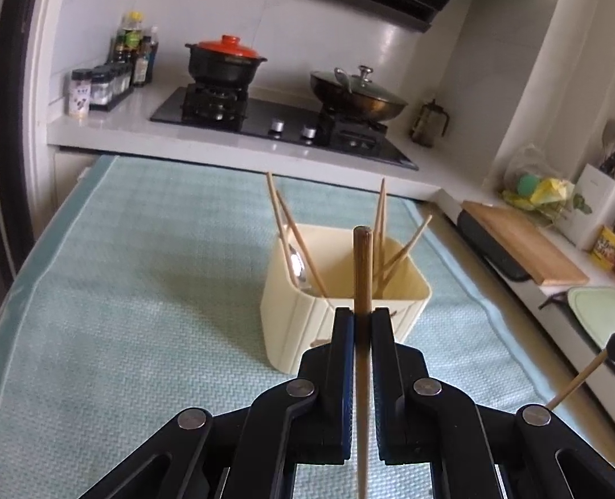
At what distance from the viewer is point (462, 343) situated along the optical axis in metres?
0.495

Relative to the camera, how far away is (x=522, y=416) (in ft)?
0.201

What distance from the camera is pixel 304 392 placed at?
0.080 metres

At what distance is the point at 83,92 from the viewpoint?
2.130 feet

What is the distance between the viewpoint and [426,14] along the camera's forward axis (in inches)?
40.01

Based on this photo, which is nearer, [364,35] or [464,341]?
[464,341]

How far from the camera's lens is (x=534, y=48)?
2.591ft

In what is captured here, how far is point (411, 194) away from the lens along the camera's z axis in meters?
0.895

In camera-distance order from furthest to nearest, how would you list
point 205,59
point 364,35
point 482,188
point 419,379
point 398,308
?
point 364,35 > point 482,188 > point 205,59 > point 398,308 > point 419,379

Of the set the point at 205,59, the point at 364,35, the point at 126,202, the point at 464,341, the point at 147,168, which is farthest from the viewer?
the point at 364,35

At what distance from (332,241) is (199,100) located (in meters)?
0.687

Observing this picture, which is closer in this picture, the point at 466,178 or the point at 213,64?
the point at 213,64

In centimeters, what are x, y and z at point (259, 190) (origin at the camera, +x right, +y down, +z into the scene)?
(-10.2, -12.3, 73.2)

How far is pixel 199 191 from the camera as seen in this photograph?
66.5 centimetres

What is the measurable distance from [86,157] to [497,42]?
1315 millimetres

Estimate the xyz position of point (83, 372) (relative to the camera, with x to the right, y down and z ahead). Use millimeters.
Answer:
(-244, 132, 304)

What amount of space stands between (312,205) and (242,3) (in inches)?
33.29

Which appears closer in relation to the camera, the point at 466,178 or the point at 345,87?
the point at 345,87

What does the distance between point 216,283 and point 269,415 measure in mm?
427

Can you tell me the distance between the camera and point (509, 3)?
2.846ft

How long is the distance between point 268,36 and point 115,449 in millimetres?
1261

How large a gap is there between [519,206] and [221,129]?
2.925ft

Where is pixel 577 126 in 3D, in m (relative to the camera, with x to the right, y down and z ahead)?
(0.852, -0.393, 0.830)
